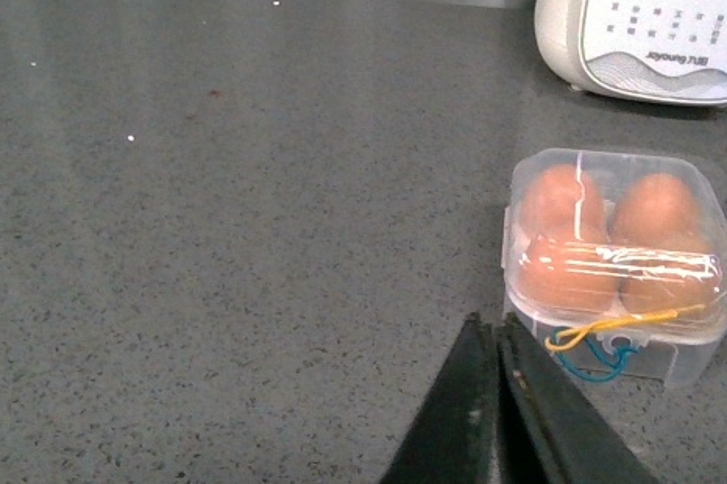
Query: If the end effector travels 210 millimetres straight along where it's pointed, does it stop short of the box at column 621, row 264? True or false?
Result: False
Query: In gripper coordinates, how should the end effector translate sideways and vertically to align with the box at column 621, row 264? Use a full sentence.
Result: The alignment correction needed for the box at column 621, row 264 in the tool frame is 71 millimetres right and 82 millimetres down.
